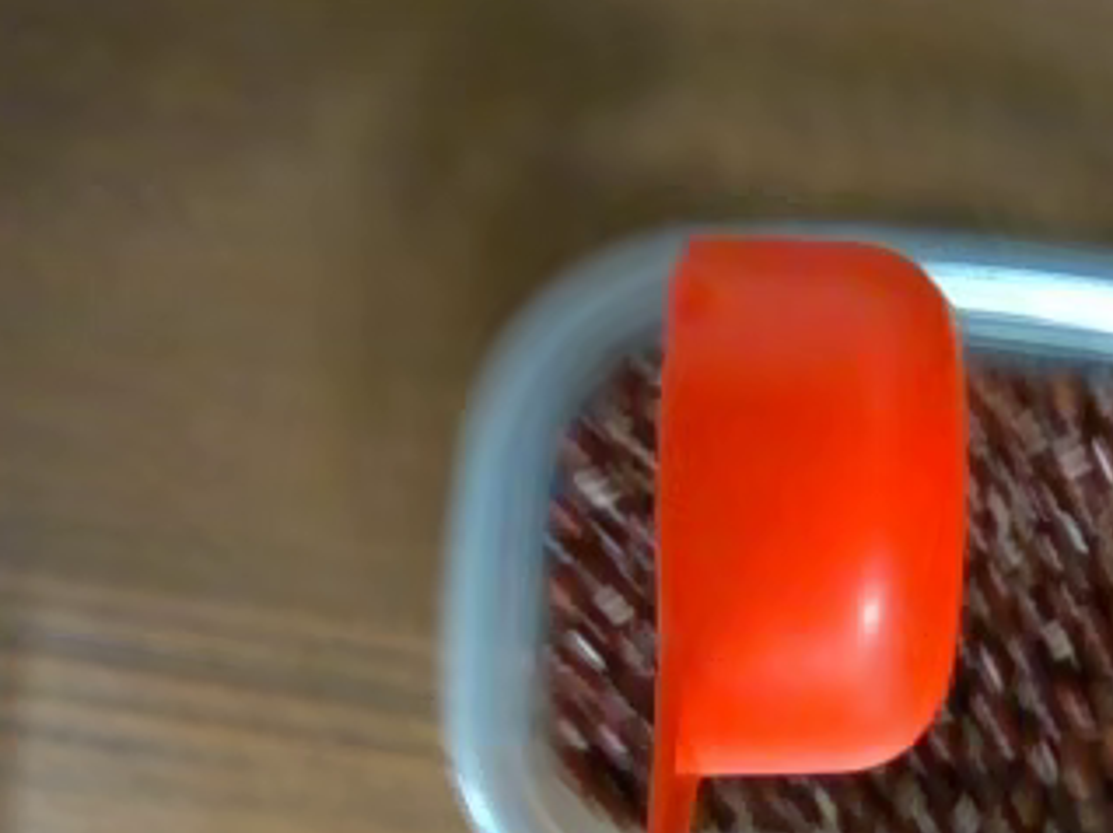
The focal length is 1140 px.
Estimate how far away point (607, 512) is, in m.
0.193
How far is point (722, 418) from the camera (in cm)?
9.3
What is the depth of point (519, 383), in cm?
17.0
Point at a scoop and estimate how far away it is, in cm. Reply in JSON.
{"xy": [810, 383], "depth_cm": 9.4}
